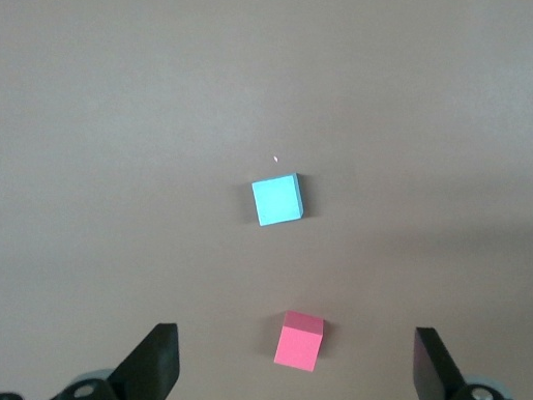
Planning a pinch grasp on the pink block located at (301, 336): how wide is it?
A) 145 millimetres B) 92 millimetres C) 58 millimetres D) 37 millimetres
C
